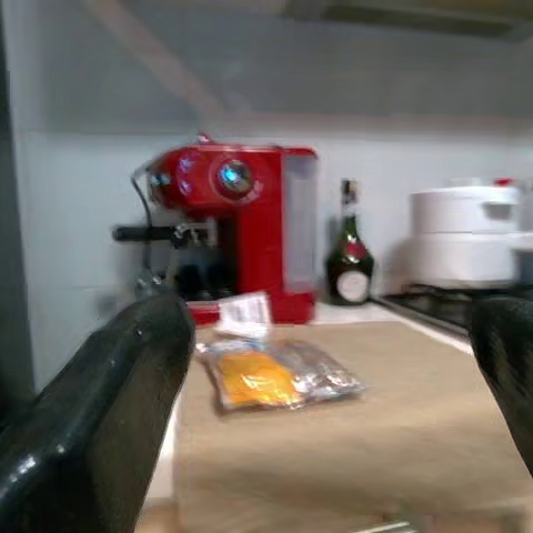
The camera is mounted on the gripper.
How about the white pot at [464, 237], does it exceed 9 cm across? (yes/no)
yes
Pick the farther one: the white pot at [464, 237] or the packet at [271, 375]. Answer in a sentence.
Of the white pot at [464, 237] and the packet at [271, 375], the more distant from the viewpoint is the white pot.
